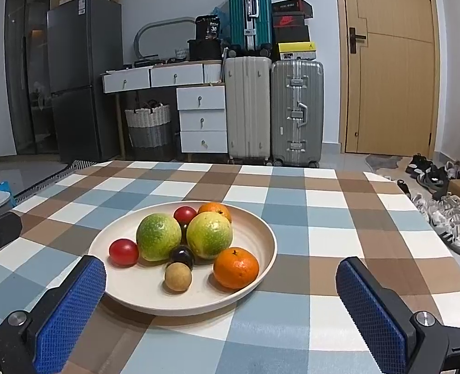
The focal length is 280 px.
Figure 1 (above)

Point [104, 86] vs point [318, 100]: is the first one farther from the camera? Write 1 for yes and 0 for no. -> 1
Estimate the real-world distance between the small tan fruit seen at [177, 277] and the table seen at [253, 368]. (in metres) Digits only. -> 0.11
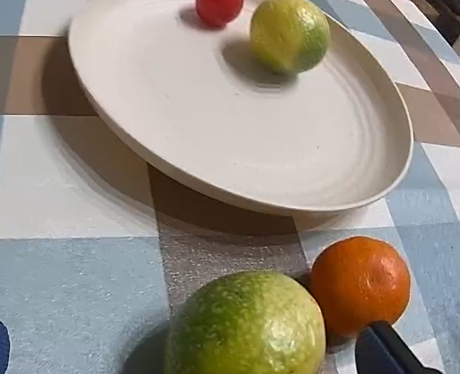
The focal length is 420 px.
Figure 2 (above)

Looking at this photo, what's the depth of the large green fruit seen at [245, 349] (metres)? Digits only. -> 0.10
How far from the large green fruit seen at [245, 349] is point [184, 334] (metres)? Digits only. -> 0.02
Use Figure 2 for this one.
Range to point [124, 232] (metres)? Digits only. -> 0.16
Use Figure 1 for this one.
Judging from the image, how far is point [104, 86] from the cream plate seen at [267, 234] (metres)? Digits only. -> 2.12
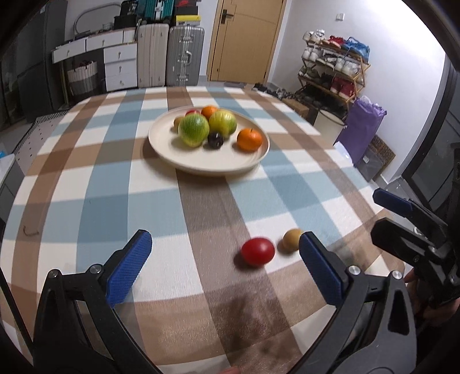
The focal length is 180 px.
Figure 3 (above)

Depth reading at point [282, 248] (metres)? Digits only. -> 0.18
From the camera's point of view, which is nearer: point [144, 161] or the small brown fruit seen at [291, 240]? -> small brown fruit seen at [291, 240]
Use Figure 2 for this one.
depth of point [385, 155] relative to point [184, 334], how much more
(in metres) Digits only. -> 0.12
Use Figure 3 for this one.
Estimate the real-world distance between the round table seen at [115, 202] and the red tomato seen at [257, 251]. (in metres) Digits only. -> 0.17
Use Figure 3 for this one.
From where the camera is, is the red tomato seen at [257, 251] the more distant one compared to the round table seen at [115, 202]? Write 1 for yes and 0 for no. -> 0
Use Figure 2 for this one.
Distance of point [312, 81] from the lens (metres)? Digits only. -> 0.26
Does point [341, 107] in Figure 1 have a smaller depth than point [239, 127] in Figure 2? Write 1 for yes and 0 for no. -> 0
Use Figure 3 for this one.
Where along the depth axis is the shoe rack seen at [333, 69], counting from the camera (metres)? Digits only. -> 1.07
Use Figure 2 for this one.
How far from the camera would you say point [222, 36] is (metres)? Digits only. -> 0.25
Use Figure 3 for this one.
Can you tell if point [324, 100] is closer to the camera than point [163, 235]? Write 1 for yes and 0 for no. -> 0
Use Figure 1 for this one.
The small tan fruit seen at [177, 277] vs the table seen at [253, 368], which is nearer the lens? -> table
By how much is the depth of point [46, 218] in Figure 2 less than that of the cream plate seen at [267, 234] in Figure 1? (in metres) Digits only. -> 0.15
